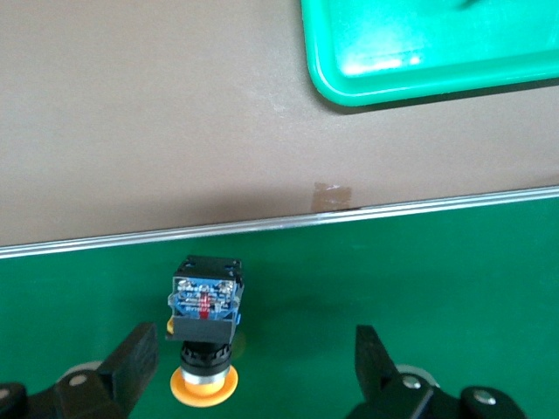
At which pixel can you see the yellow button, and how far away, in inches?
<204, 324>, 5.8 in
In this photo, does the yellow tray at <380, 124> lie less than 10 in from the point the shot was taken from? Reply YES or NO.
Yellow tray not found.
